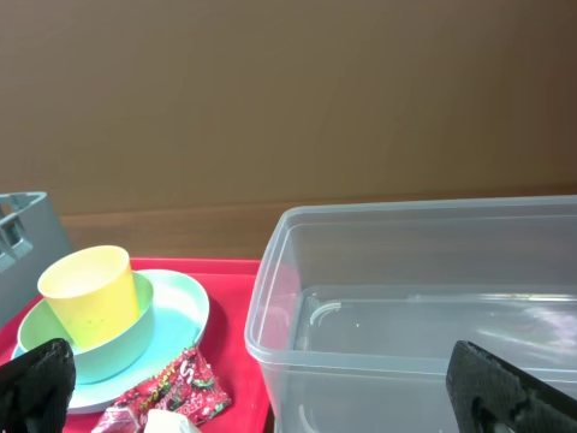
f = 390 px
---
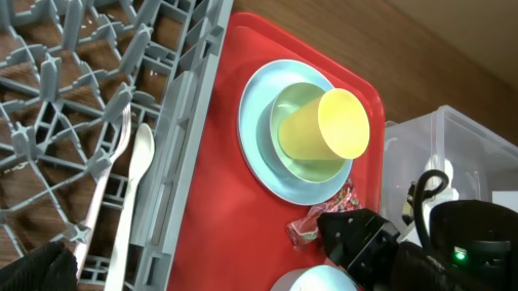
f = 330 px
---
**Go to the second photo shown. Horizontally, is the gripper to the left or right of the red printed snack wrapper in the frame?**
left

